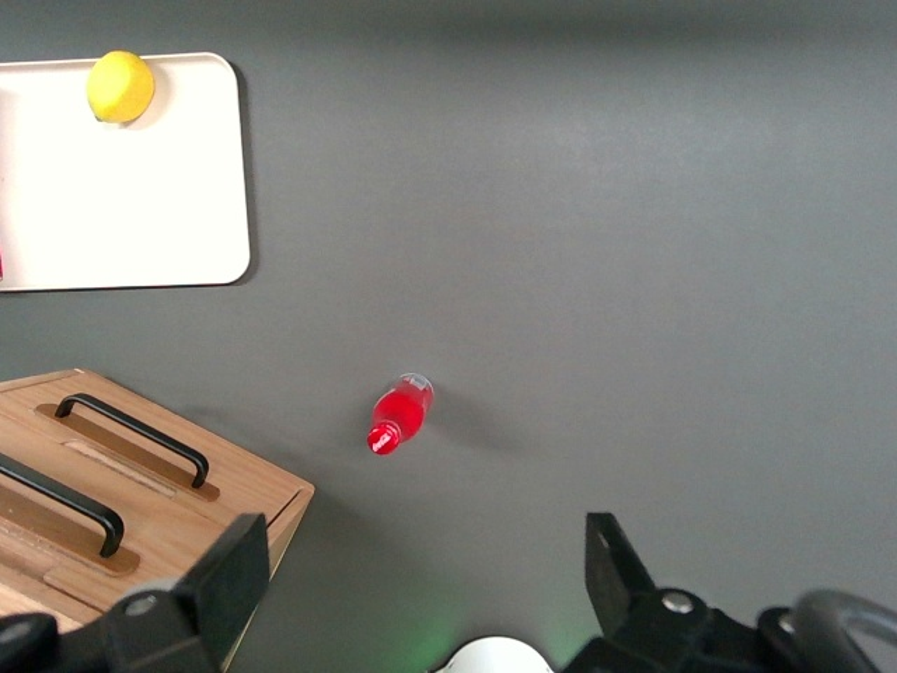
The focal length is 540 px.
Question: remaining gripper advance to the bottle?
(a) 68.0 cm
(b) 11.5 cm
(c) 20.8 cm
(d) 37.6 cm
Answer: d

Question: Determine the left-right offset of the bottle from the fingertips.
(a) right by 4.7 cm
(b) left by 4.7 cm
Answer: b

